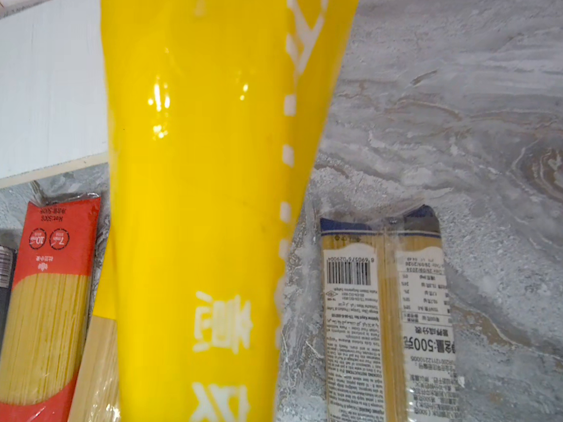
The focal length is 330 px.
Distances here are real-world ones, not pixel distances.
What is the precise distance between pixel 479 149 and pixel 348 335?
18.7cm

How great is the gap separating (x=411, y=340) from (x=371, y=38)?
0.878ft

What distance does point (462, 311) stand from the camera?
29.7 centimetres

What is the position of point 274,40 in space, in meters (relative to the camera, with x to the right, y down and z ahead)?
(-0.002, -0.024, 0.051)

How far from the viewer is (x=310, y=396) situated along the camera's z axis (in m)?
0.275

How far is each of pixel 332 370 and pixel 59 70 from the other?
14.10 inches

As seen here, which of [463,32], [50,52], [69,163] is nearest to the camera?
[69,163]

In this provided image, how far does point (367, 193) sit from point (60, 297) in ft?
0.977

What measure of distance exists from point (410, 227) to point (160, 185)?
26.4 centimetres

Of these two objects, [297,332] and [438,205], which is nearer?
[297,332]

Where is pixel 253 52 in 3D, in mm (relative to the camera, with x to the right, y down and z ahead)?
(-5, -23, 50)

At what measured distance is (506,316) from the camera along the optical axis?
297 mm

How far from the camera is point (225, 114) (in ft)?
0.163

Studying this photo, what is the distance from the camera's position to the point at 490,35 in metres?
0.364

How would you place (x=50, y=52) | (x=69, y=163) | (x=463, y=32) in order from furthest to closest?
(x=463, y=32) → (x=50, y=52) → (x=69, y=163)

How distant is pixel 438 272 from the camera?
28.3cm

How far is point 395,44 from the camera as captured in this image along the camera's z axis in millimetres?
363

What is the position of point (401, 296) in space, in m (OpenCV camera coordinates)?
(0.083, 0.059, 0.273)

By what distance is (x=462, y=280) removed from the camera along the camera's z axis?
304 millimetres

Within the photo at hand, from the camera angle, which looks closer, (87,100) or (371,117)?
(87,100)

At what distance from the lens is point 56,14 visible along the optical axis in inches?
12.03

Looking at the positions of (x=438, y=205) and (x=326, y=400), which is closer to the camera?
(x=326, y=400)

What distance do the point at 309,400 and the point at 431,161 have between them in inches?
8.49
